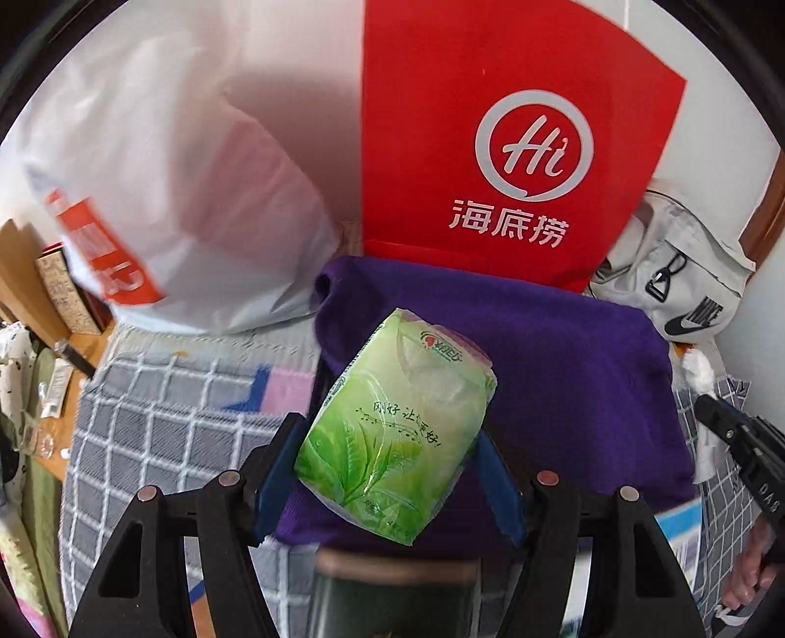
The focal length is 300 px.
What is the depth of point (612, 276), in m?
0.265
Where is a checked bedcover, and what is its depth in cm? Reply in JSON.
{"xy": [162, 422], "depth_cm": 18.6}
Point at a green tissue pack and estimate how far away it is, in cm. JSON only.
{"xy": [395, 422], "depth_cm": 10.0}
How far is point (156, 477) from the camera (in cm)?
16.3
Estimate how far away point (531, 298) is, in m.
0.249
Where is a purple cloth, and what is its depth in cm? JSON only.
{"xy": [515, 354], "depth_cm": 24.3}
